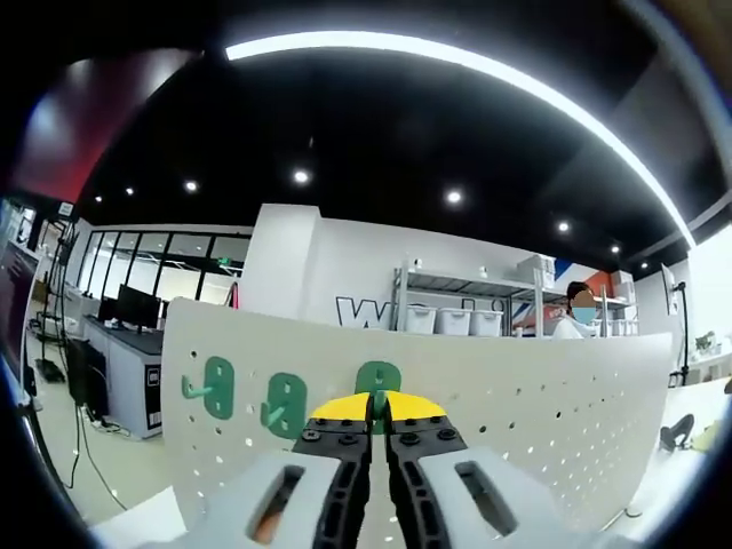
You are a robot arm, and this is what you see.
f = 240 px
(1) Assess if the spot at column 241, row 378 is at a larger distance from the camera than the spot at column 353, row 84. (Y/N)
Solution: N
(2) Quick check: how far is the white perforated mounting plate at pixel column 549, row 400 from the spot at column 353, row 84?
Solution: Around 2.32 m.
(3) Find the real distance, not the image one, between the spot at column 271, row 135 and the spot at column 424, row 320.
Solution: About 2.48 m, straight-line.
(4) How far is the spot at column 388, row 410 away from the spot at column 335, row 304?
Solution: Around 2.53 m.
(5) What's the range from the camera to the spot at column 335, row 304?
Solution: About 2.58 m.
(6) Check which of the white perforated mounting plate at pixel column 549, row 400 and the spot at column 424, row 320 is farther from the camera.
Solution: I'd go with the spot at column 424, row 320.
